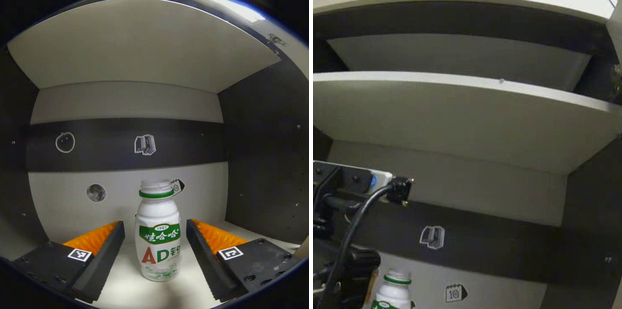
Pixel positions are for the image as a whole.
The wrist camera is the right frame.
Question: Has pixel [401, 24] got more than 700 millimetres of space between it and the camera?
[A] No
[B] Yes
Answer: A

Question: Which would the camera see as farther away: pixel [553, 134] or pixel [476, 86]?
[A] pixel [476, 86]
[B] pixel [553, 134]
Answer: B

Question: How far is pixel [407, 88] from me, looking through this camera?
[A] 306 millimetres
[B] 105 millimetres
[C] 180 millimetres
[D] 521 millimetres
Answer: A

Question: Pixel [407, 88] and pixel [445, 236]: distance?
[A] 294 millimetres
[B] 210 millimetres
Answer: A

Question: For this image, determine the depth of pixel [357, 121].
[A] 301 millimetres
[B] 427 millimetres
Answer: B

